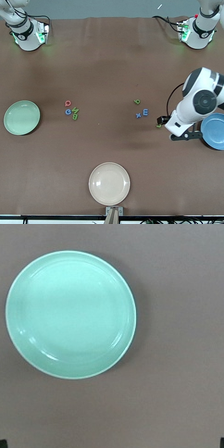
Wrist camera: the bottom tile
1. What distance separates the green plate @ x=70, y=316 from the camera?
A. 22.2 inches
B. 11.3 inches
A. 22.2 inches
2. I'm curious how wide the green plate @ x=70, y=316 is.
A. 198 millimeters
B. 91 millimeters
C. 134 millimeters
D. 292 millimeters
A. 198 millimeters
